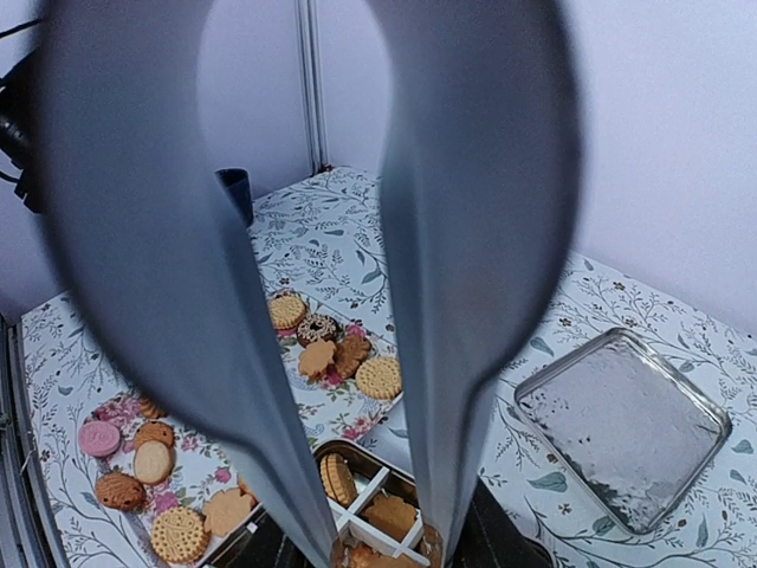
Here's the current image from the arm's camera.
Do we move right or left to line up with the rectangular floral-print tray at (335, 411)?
left
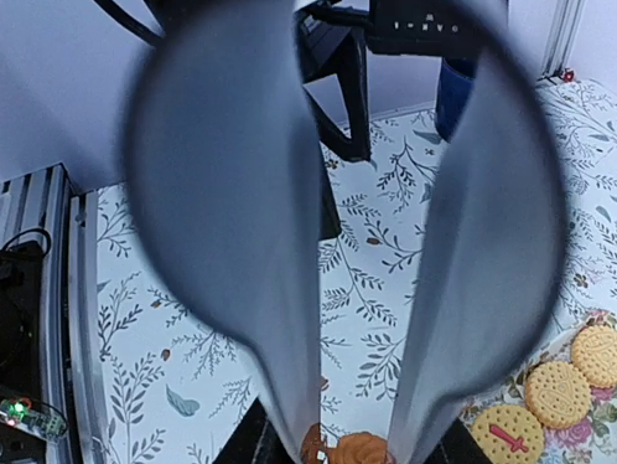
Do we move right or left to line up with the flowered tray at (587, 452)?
right
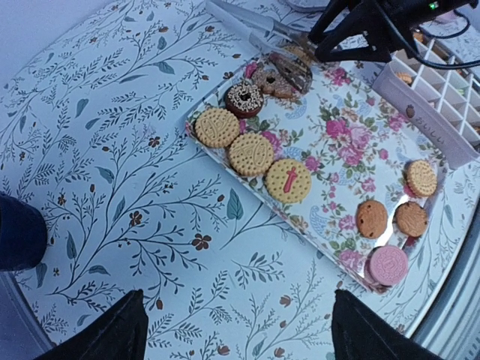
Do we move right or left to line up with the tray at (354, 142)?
right
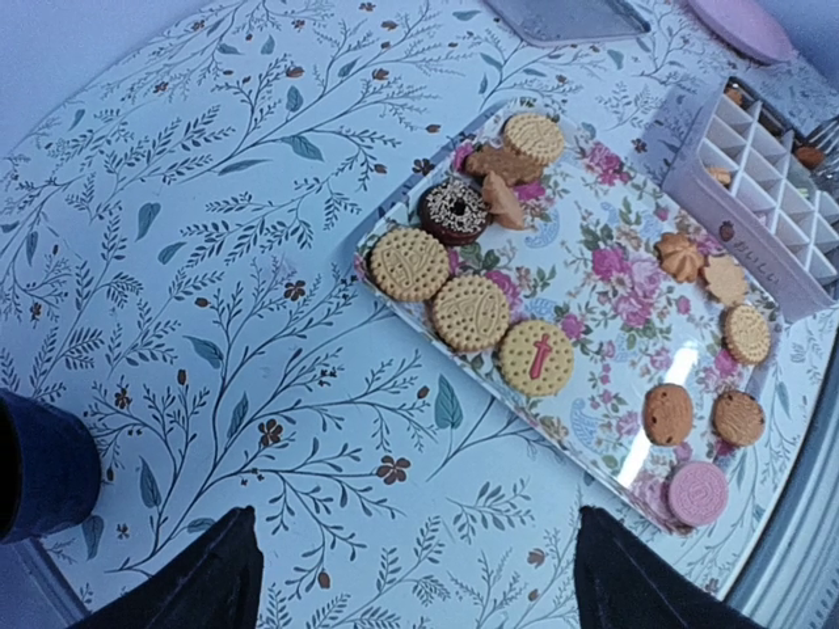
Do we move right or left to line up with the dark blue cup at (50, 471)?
left
